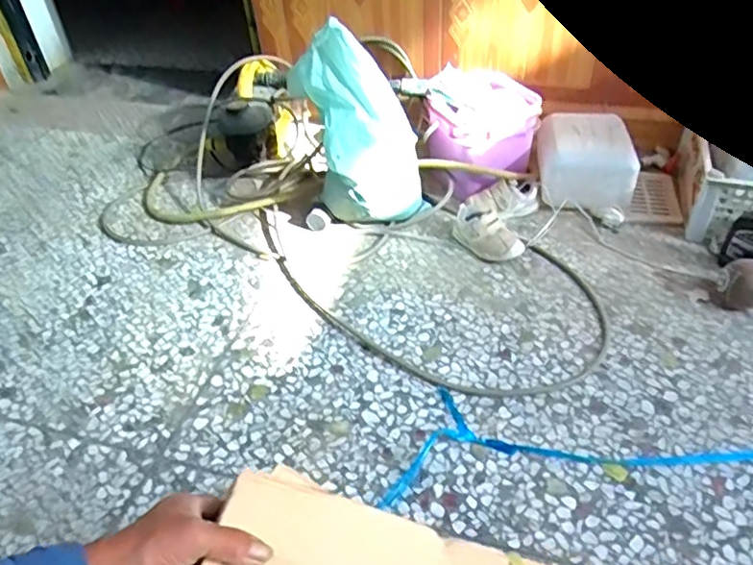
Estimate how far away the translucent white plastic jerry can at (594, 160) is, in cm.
123.0
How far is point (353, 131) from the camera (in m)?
1.061
